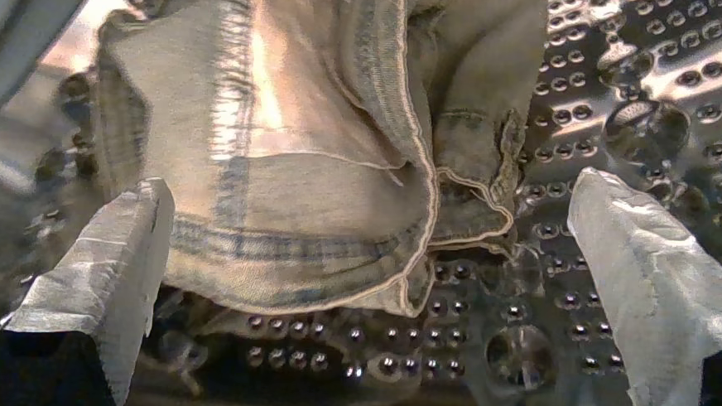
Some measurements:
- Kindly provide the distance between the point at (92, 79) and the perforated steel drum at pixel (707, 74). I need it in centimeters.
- Just about 33.5 cm.
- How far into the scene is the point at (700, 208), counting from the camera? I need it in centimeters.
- The camera is 26.3 cm from the point at (700, 208).
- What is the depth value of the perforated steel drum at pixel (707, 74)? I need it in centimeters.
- That's 29.2 cm.
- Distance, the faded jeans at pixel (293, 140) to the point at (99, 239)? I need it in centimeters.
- They're about 9.8 cm apart.
